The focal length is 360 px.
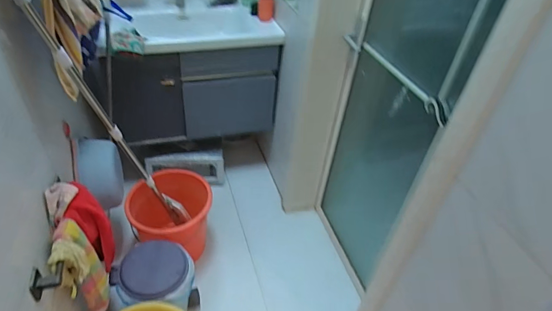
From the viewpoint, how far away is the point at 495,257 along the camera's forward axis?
0.71m

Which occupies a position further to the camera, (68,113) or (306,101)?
(306,101)

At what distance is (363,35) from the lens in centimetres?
129.3

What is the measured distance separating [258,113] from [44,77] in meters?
0.97

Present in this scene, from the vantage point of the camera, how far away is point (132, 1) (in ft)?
5.31

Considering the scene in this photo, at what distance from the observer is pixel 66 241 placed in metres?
0.87

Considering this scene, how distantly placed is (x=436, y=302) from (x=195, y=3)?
62.72 inches

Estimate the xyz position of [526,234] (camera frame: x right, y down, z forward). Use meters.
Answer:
(0.422, 0.135, 0.642)

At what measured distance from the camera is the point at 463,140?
736mm

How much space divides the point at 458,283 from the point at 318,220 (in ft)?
3.45

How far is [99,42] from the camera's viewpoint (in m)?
1.30

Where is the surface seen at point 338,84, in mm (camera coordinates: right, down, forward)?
(239, -275, 1455)

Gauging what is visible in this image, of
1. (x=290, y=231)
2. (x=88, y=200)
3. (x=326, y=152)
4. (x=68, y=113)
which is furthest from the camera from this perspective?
(x=290, y=231)

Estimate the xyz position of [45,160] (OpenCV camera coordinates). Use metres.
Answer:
(-0.662, 0.014, 0.996)

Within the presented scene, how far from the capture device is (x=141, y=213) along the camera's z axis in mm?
1460

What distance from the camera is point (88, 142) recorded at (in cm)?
126.5

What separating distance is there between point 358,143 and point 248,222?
0.69 m

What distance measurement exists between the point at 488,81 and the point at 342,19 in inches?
28.22

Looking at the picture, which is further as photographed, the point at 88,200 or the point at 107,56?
the point at 107,56

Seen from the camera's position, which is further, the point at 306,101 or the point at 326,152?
the point at 326,152

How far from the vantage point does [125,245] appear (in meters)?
1.64

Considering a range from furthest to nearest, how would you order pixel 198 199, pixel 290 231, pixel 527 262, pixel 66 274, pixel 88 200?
pixel 290 231 → pixel 198 199 → pixel 88 200 → pixel 66 274 → pixel 527 262

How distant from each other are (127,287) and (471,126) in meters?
1.10
